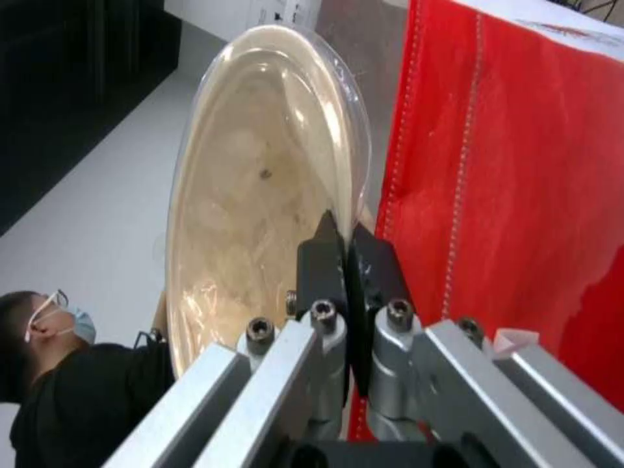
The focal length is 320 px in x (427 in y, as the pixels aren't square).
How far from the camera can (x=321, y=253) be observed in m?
0.12

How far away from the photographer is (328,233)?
0.13 m

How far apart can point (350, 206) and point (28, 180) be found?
13.887ft

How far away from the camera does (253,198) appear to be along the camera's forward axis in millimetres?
191

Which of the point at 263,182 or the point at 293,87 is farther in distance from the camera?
the point at 263,182

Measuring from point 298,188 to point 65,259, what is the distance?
3.76 meters

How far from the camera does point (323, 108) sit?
0.14 m

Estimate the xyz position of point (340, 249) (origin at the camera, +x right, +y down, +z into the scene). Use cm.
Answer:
(1.1, 0.4, 12.7)

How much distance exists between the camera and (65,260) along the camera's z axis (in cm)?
305.7

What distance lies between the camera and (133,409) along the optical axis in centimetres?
72.1

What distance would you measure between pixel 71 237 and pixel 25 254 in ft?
1.21

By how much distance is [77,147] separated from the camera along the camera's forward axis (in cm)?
373.2

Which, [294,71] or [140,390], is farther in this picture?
[140,390]

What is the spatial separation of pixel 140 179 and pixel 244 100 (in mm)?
4149

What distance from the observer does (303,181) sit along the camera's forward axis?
16.9 centimetres

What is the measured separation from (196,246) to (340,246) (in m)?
0.11

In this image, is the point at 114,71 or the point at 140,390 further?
the point at 114,71

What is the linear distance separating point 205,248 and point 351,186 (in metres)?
0.11

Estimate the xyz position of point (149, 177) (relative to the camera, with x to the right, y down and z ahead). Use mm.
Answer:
(-1946, -536, 3782)

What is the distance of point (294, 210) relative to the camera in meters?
0.18

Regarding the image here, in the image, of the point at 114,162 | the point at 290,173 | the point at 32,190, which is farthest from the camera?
the point at 114,162

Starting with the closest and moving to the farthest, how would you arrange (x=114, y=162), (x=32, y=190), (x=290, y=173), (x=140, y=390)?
(x=290, y=173) → (x=140, y=390) → (x=32, y=190) → (x=114, y=162)

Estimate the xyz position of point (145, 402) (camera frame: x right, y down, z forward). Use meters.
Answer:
(-0.387, 0.287, 0.732)
